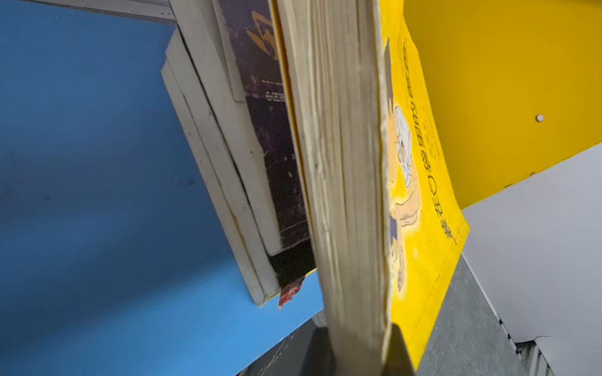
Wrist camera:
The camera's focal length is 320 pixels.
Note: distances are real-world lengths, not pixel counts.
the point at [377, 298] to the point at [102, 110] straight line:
6.9 inches.
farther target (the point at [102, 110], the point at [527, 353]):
The point at [527, 353].
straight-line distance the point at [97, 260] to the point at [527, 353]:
29.5 inches.
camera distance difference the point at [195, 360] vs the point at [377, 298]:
3.7 inches.
